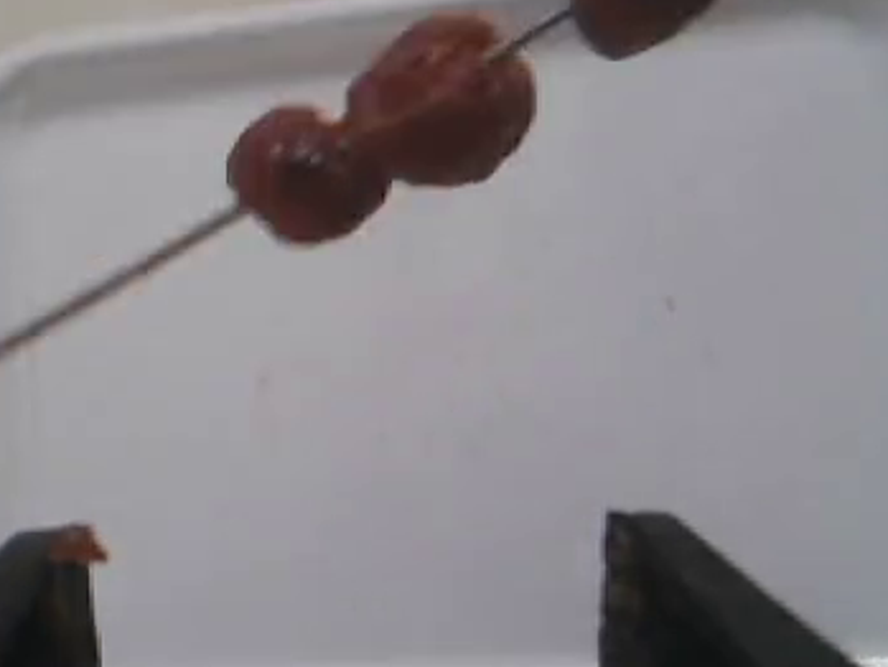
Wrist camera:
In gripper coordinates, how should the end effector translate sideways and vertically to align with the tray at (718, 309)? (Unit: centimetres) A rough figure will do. Move 10 centimetres right and 5 centimetres down.
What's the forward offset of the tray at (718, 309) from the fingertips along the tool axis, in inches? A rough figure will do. Roughly 7 inches.
